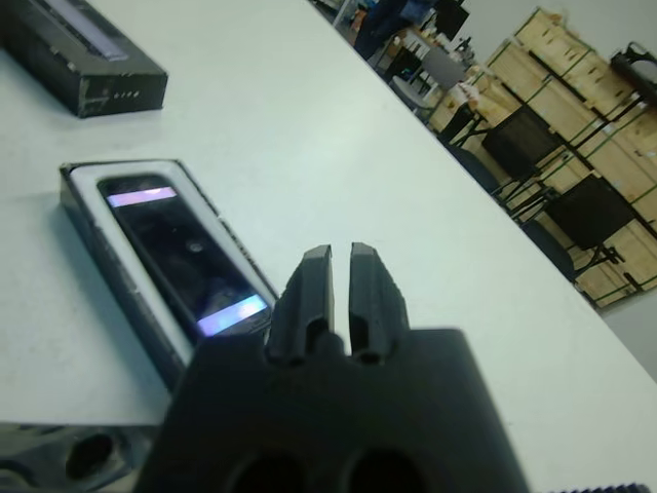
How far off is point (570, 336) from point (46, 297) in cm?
48.0

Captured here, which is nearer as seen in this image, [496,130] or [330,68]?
[330,68]

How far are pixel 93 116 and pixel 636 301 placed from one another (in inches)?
119.06

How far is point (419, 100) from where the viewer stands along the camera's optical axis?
2563 millimetres

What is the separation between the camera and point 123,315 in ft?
0.387

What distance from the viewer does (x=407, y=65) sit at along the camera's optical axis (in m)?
3.162

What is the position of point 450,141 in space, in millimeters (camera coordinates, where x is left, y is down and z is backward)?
(-867, -955, -2375)

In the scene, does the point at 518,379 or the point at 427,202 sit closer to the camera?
the point at 518,379

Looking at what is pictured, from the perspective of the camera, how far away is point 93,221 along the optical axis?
11.1 cm

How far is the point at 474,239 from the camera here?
15.01 inches

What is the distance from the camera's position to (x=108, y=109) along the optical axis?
0.557 feet

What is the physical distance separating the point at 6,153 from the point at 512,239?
0.544m

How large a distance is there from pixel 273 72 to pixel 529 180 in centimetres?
256.9

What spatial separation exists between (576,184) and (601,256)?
55.7 centimetres

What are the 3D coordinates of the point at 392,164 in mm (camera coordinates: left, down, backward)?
(-65, -121, -371)

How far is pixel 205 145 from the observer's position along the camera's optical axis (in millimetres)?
203

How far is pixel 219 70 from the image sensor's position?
271mm

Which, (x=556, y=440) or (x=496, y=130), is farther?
(x=496, y=130)

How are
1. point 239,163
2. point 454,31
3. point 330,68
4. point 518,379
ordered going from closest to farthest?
1. point 239,163
2. point 518,379
3. point 330,68
4. point 454,31

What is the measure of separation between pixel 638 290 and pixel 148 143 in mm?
3037

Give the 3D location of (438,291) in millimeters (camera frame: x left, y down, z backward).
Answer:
(-86, 24, -262)

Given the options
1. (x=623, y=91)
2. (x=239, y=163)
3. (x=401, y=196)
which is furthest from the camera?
(x=623, y=91)

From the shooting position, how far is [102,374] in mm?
104
